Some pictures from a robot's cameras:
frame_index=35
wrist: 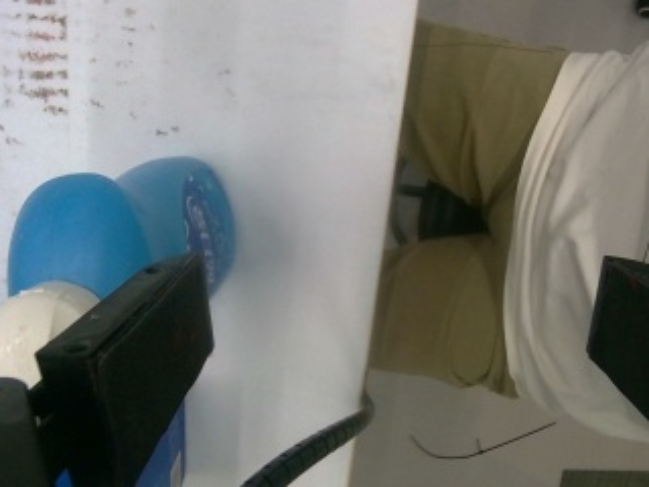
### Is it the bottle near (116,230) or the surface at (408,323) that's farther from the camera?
The surface at (408,323).

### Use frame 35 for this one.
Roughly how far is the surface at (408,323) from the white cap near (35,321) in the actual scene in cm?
38.8 centimetres.

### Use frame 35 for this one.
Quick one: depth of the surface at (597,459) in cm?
116.5 centimetres.

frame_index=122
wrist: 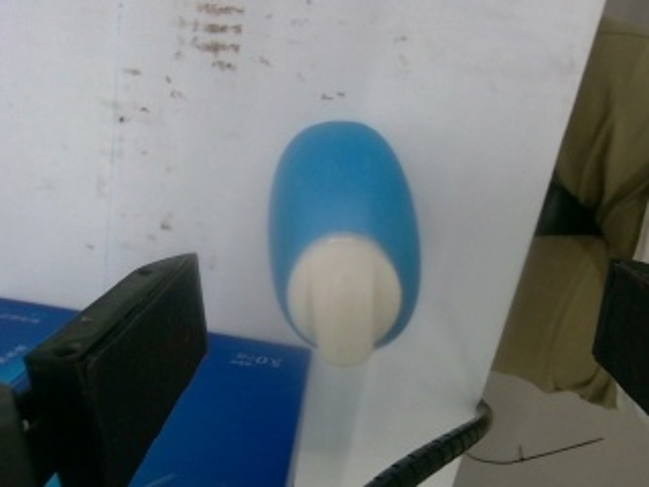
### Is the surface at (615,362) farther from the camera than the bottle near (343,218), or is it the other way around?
The bottle near (343,218).

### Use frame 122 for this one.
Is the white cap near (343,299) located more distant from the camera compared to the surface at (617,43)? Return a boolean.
False

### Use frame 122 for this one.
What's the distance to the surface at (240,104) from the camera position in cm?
29.6 centimetres.

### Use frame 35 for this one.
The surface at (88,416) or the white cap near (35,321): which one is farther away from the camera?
The white cap near (35,321).

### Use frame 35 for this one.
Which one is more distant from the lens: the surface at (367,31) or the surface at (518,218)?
The surface at (518,218).

